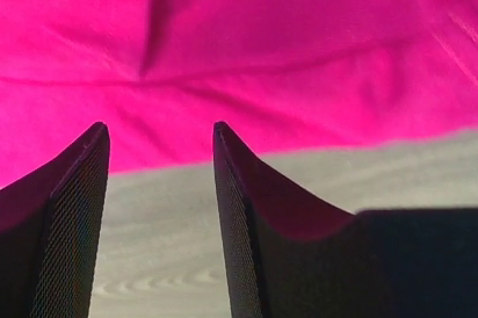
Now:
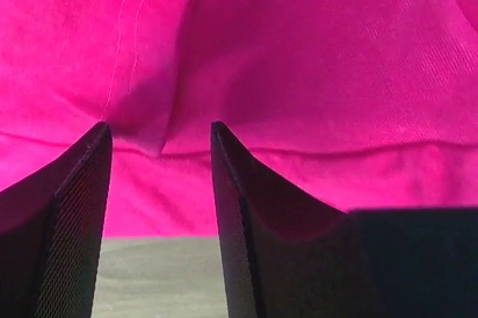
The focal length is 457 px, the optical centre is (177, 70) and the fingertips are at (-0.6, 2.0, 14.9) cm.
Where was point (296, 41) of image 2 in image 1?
out of view
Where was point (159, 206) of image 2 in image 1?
[144, 136]
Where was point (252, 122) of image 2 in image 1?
[221, 43]
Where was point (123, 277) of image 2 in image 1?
[115, 224]
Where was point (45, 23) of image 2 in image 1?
out of view
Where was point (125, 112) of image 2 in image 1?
[109, 41]
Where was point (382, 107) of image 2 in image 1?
[333, 15]
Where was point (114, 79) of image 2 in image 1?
[97, 8]
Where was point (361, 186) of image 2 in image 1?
[320, 92]
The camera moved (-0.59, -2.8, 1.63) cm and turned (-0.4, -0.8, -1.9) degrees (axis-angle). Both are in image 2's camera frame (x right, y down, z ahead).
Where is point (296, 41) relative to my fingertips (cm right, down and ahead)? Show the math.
In image 1: out of view, so can't triangulate
Estimated depth ≈ 13.2 cm
Right of the camera = (x - centre x) * depth / focal length = (296 - 177) * 13.2 / 457 = 3.4 cm
Down from the camera = (y - centre y) * depth / focal length = (41 - 70) * 13.2 / 457 = -0.8 cm
From the fingertips = (right, down, depth) - fingertips = (3.4, -0.8, 13.2) - (-0.6, 2.0, 14.9) = (4.0, -2.8, -1.7) cm
Would closing now pinch that exact spot? no
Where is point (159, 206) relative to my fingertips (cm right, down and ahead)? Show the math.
In image 1: (144, 136)
Lens distortion: small
Corrected for the turn = (144, 136) rotated by (0.4, 0.8, 1.9) degrees = (148, 132)
Shift in y = 132 - 206 = -74 px
Pixels from centre = 132 - 70 = 62 px
Depth = (focal length * move down - pixels from centre * move ahead) / shift = (457 * (-2.8) - 62 * 1.63) / (-74) = (-1279.6 - 101.06) / (-74) = -1380.66 / (-74) = 18.7 cm
Right of the camera = (x - centre x) * depth / focal length = (159 - 177) * 18.7 / 457 = -0.7 cm
Down from the camera = (y - centre y) * depth / focal length = (206 - 70) * 18.7 / 457 = 5.6 cm
From the fingertips = (right, down, depth) - fingertips = (-0.7, 5.6, 18.7) - (-0.6, 2.0, 14.9) = (-0.1, 3.6, 3.8) cm
Would closing now pinch that exact spot? no
